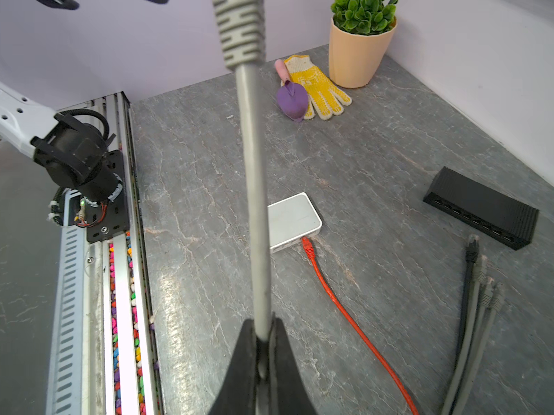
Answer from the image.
From the lens, the white switch at x=294, y=219 is about 0.391 meters away.
From the lens, the yellow glove at x=316, y=86 is about 0.584 meters away.
From the lens, the surface at x=112, y=341 is about 0.325 meters away.
From the lens, the surface at x=384, y=24 is about 0.480 meters away.
From the lens, the purple trowel at x=290, y=97 is about 0.541 meters away.
